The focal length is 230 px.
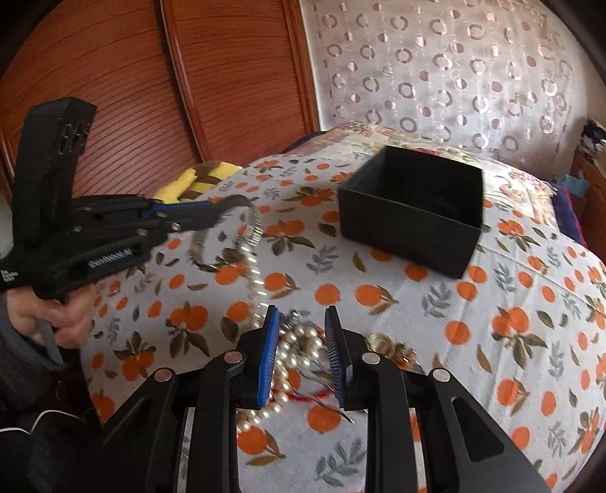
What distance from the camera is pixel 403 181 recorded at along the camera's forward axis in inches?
10.59

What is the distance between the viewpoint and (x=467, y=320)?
144mm

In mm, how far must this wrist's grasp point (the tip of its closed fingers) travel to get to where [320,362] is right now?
43

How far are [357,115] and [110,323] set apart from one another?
7.619 ft

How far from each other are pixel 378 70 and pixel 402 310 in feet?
7.037

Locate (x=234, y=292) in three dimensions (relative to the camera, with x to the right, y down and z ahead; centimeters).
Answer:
(-6.2, 3.3, 20.7)

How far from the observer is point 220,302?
201 millimetres

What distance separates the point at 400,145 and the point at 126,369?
1344 millimetres

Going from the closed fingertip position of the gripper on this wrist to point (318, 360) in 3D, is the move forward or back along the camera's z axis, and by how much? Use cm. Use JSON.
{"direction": "forward", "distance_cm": 2.1}

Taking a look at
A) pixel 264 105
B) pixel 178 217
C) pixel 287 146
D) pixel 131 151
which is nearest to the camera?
pixel 178 217

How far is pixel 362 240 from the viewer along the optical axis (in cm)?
21.9

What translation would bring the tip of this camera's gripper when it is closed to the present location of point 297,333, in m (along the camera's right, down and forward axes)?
(-0.004, 0.015, 0.021)

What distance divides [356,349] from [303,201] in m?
0.240

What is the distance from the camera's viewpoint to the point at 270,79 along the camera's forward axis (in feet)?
2.983

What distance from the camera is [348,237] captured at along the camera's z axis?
0.228 metres

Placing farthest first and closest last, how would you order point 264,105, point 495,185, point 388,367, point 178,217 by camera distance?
point 264,105, point 495,185, point 178,217, point 388,367

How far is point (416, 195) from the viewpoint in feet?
0.841

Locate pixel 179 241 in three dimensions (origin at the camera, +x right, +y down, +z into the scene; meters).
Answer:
(-0.165, -0.020, 0.285)

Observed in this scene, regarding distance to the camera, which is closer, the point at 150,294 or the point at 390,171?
the point at 150,294

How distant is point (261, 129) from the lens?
100.3cm

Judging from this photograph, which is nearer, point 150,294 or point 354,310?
point 354,310

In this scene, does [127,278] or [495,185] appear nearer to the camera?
[127,278]

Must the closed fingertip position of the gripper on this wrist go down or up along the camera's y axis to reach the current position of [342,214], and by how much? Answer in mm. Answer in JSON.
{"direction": "up", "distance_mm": 75}

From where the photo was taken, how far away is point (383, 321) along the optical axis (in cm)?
16.2

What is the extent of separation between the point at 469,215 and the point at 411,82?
76.25 inches

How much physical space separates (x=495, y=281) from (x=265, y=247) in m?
0.236

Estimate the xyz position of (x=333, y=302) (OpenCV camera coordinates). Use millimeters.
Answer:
(25, 37, 183)
